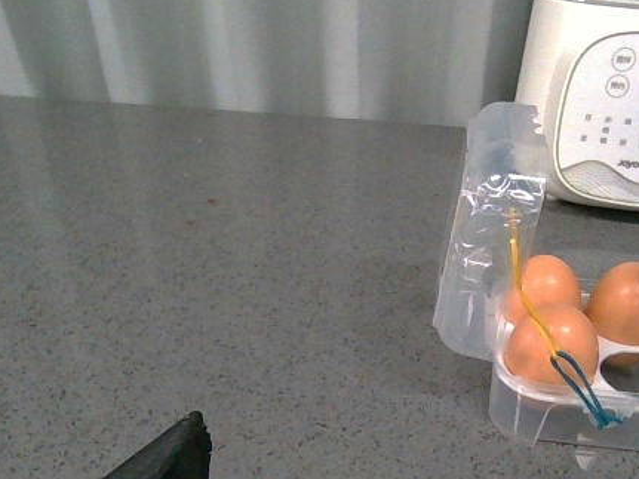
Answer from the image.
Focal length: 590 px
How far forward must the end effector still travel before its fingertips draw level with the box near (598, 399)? 5.3 in
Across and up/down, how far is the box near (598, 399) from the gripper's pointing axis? right: 3.3 in, down: 3.9 in
